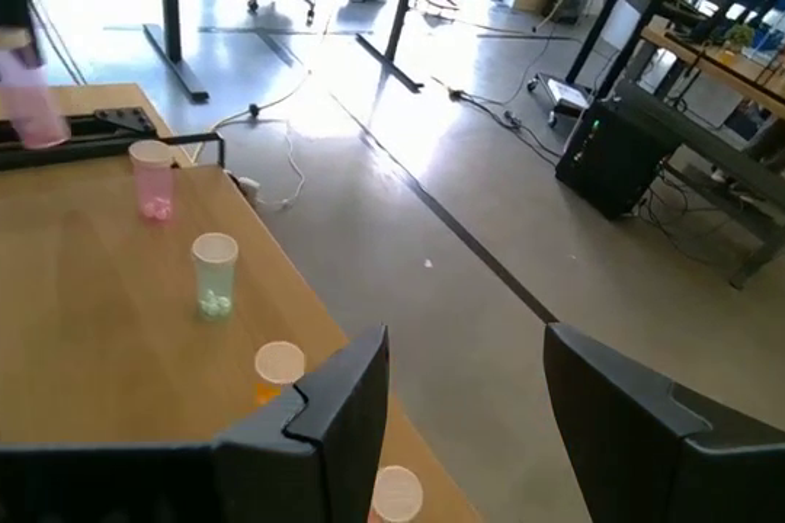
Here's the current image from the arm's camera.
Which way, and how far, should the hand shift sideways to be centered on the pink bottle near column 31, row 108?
From here, 9.6 in left.
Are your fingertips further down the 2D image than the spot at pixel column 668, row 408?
No.
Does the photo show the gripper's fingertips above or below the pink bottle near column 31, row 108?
In the photo, the gripper's fingertips are below the pink bottle near column 31, row 108.
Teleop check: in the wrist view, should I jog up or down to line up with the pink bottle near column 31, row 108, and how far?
Roughly 1.7 in up.
